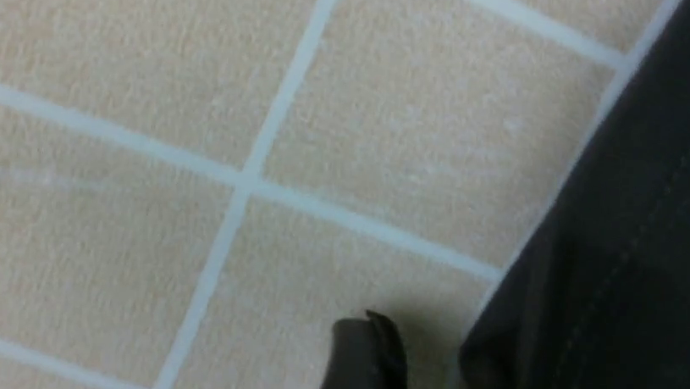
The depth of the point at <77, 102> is 0.105 m.
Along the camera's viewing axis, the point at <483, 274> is 0.129 m out.
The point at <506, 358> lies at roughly 0.126 m from the camera.
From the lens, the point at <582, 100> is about 0.121 m away.
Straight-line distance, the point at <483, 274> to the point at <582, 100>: 0.032 m.
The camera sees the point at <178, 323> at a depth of 0.121 m.
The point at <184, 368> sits 0.124 m from the camera.
